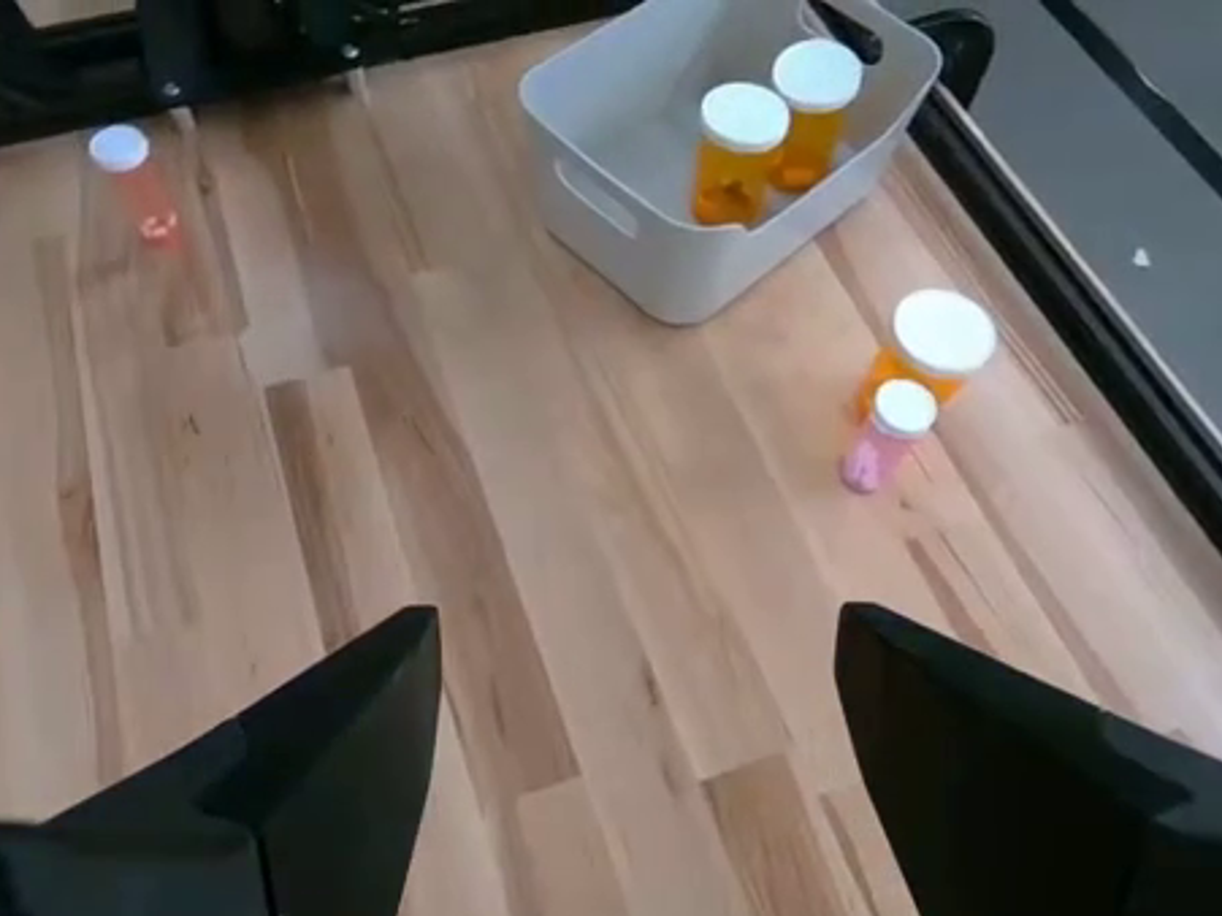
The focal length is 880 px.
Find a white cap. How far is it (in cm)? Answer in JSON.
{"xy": [746, 117], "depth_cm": 43.9}
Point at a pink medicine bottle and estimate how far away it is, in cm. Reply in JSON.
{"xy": [903, 407], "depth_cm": 37.4}
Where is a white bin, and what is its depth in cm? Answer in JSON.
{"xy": [613, 93], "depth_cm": 48.2}
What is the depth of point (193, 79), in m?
0.508
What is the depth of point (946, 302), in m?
0.392
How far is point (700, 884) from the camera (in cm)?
34.0
